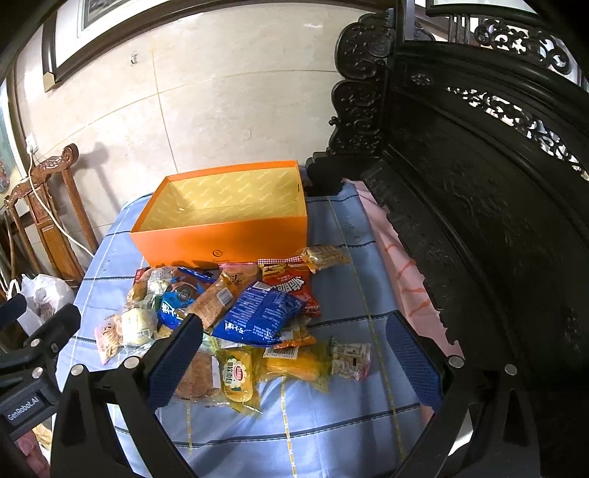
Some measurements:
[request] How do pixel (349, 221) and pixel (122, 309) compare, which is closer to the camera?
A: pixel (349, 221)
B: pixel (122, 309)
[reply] B
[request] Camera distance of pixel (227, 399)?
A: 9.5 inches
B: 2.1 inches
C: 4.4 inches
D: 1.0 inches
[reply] A
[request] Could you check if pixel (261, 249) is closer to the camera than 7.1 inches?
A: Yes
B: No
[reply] B
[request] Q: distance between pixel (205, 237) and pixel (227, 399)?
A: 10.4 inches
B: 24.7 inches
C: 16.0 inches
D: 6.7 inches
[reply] A
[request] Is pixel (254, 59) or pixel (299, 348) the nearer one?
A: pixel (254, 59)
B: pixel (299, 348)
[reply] B
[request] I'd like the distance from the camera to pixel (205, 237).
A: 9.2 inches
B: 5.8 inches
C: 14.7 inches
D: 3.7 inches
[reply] C
